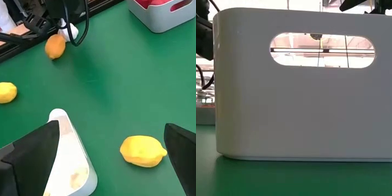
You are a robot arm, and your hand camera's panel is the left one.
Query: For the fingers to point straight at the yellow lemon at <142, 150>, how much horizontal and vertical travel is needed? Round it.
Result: Right 6 centimeters, then down 11 centimeters
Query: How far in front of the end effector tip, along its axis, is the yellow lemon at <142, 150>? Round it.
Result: 13 centimeters
